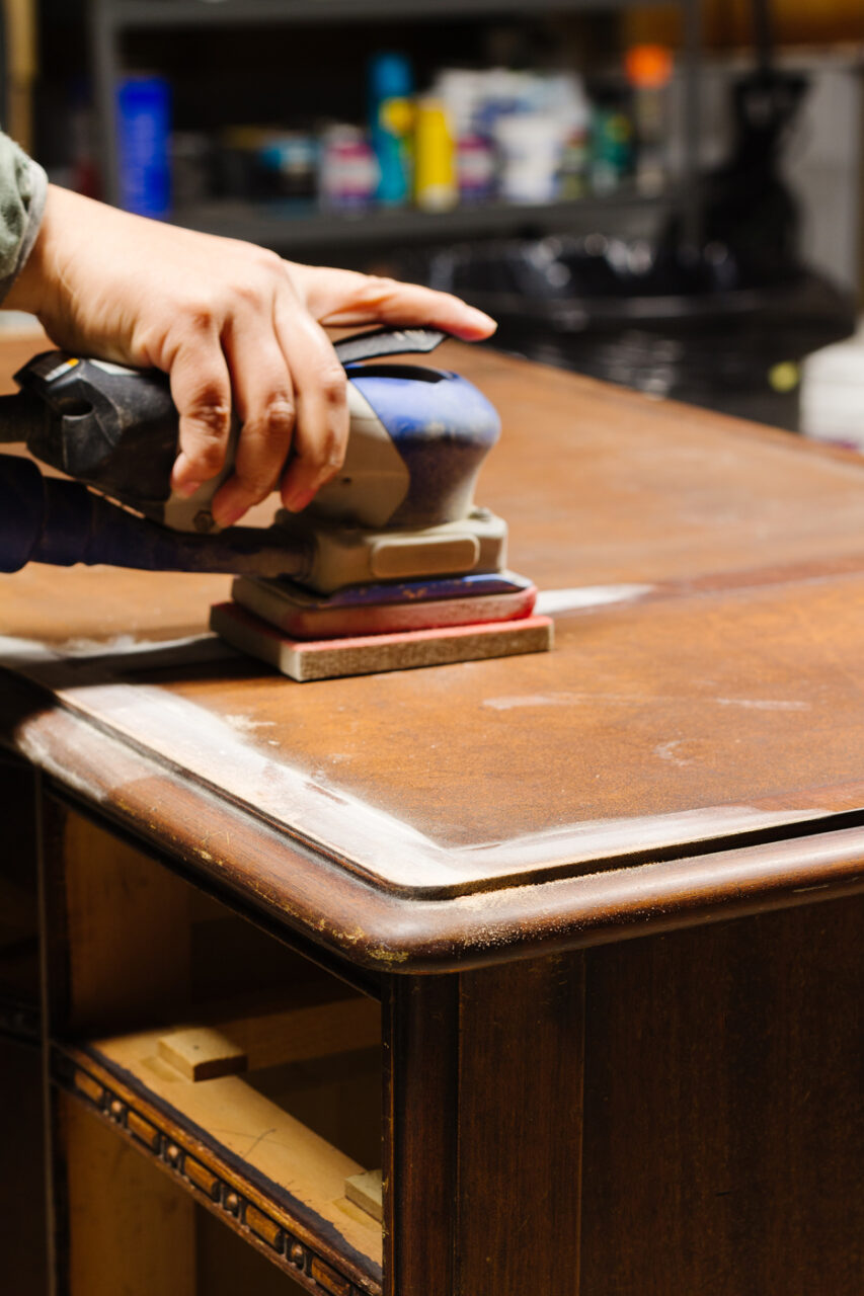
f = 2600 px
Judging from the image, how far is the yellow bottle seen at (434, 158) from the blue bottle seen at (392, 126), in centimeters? 8.8 cm.
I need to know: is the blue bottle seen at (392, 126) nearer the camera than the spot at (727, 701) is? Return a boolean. False
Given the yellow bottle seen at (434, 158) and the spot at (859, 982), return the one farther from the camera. The yellow bottle seen at (434, 158).
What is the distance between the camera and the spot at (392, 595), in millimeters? 2323 mm.
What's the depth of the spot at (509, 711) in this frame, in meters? 2.245 m.
